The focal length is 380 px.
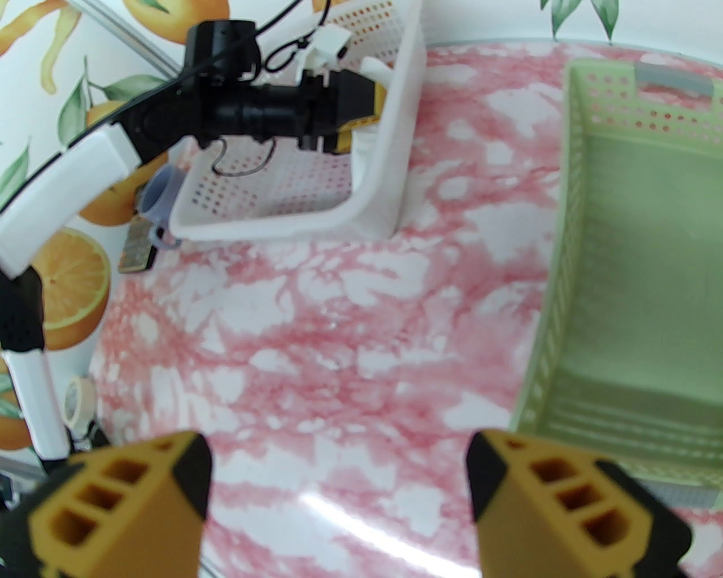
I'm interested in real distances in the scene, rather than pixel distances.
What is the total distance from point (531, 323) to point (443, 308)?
74mm

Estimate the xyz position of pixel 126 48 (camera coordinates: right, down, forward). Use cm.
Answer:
(-48.0, -50.6, 61.7)

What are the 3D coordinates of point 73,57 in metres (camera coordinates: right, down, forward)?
(-0.564, -0.456, 0.525)

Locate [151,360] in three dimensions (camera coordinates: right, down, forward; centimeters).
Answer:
(-28.1, 13.2, 50.0)

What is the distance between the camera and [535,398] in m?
0.182

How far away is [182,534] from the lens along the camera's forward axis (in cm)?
6.6

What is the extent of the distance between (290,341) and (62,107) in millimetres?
691

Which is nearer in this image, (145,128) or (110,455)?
(110,455)

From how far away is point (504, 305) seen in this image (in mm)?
268

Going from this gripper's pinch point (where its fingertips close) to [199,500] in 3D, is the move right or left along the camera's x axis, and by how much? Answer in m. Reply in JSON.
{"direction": "left", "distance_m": 0.039}

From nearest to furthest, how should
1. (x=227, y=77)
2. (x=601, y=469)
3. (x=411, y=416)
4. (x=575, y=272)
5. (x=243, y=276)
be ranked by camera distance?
1. (x=601, y=469)
2. (x=575, y=272)
3. (x=411, y=416)
4. (x=227, y=77)
5. (x=243, y=276)

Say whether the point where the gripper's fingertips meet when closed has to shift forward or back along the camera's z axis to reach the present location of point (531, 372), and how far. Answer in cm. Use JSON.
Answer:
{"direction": "forward", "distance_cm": 7.5}

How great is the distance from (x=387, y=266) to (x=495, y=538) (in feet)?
0.930

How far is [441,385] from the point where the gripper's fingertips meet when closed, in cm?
20.0

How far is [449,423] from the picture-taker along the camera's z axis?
0.838ft

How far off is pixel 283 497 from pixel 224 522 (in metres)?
0.096

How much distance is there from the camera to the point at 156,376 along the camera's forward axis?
478 mm

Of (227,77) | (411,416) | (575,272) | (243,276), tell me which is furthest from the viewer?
(243,276)

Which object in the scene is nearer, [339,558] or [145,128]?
[339,558]

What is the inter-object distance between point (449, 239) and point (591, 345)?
5.99 inches

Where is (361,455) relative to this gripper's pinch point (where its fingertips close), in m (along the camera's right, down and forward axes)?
(0.016, 0.101, 0.192)

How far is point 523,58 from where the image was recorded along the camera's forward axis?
343mm

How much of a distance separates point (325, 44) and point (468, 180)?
204mm

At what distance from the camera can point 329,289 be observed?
36.7cm

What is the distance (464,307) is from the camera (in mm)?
286

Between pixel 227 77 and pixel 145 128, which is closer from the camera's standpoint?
pixel 145 128

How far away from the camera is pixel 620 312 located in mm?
210
